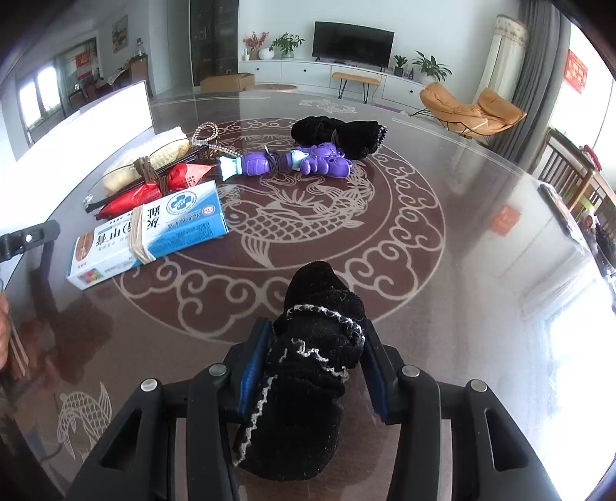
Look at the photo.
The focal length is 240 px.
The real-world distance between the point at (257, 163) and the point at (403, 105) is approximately 267.2 cm.
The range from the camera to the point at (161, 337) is 11.7 cm.
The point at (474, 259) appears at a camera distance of 17.4 cm.
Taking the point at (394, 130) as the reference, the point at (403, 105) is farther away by 169.3 cm.
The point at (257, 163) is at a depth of 19.8 cm.
